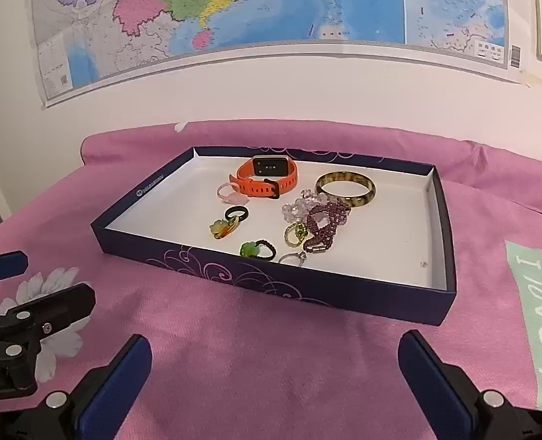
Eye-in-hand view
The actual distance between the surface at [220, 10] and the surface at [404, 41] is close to 24.8 centimetres.
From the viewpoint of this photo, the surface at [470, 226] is 24.4 centimetres away.
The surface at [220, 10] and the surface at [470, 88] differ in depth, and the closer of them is the surface at [470, 88].
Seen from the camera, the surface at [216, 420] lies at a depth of 13.0 centimetres.
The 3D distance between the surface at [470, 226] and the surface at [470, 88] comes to 18.8 centimetres.
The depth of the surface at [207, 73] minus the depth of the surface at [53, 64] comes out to -8.5 centimetres.
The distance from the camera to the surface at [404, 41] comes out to 29.8 centimetres.
